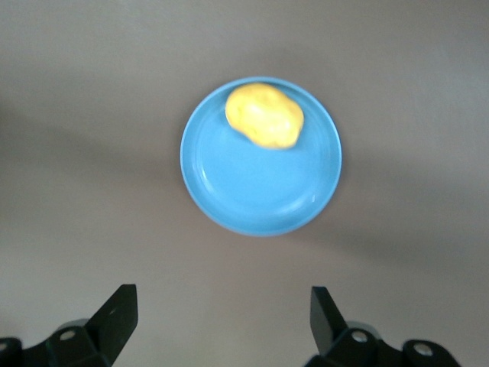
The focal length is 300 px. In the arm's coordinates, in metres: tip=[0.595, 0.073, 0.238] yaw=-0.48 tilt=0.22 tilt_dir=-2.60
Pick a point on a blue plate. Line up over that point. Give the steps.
Blue plate: at (258, 191)
Spot straight below the gripper: (257, 176)
Offset right in the picture ≈ 0.001 m
Offset up in the picture ≈ -0.020 m
Picture right, in the arm's axes = (cos(yaw), sin(yaw)) = (cos(-0.48), sin(-0.48)) = (0.887, -0.462)
Picture up, in the arm's axes = (-sin(yaw), cos(yaw)) = (0.462, 0.887)
Move = offset right × picture right + offset up × picture up = 0.001 × (0.887, -0.462) + (-0.020) × (0.462, 0.887) = (-0.008, -0.018) m
New position = tip + move = (0.595, 0.073) + (-0.008, -0.018) = (0.587, 0.055) m
Length of the move = √((-0.008)² + (-0.018)²) = 0.01970 m
Lined up before moving (within 0.02 m)? 0.01970 < 0.02, so yes
